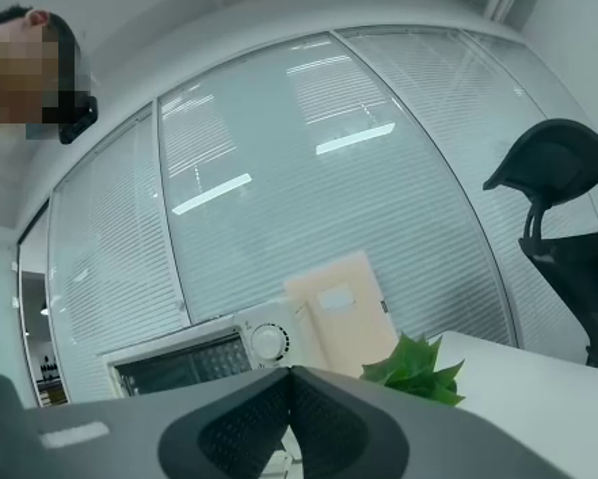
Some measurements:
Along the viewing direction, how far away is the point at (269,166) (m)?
0.712 meters
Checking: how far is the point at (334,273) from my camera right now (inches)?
20.2 inches
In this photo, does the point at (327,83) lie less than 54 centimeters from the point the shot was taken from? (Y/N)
N
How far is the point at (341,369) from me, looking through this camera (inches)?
17.4 inches
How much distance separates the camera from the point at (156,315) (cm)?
62.3 centimeters
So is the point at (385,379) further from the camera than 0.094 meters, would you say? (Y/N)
Y
